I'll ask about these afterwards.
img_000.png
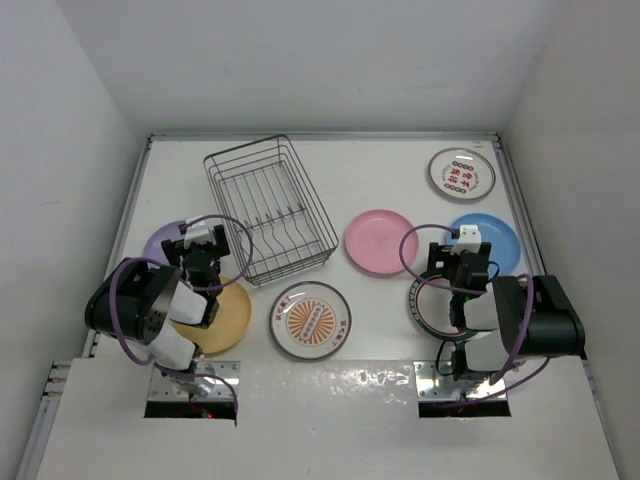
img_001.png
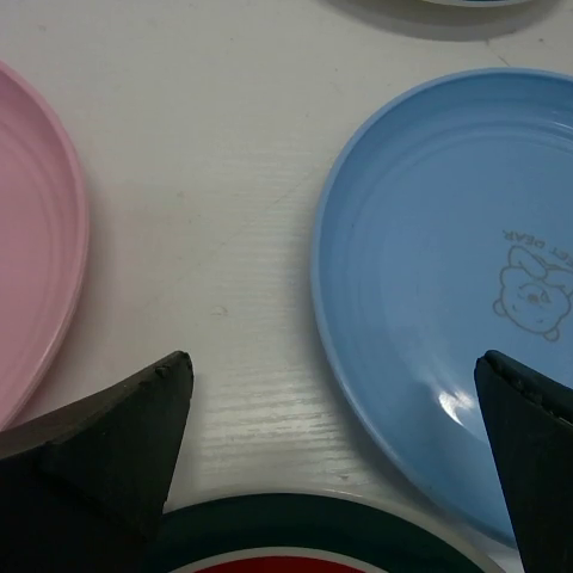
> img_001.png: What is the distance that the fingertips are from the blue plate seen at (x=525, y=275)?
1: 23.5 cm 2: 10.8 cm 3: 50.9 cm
2
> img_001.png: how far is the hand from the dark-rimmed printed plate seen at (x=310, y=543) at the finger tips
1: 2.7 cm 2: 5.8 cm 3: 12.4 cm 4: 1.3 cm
2
